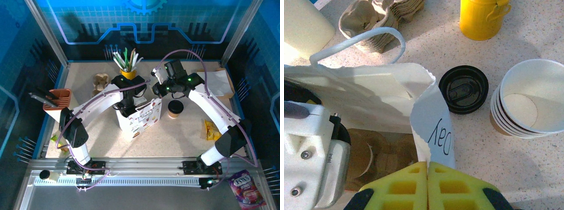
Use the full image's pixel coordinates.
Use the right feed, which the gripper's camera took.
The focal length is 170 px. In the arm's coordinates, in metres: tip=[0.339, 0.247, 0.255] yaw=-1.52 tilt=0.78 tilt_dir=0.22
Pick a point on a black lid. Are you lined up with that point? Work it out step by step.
Black lid: at (464, 89)
Going straight down, the gripper lands at: (447, 163)
Gap right in the image: about 0.038 m
Gap up in the image: about 0.134 m
Image right, in the arm's axes = (cos(yaw), sin(yaw)) = (cos(-1.52), sin(-1.52)) = (0.051, -0.999)
Image up, in the arm's axes = (-sin(yaw), cos(yaw)) = (0.999, 0.051)
Move = gap right * image right + gap up * image up = 0.038 * (0.051, -0.999) + 0.134 * (0.999, 0.051) = (0.136, -0.031) m
Target = tip + move = (0.339, 0.247) + (0.136, -0.031) = (0.475, 0.216) m
Length of the move = sqrt(0.136^2 + (-0.031)^2) = 0.139 m
Lined up (within 0.02 m)? 0.139 >= 0.02, so no
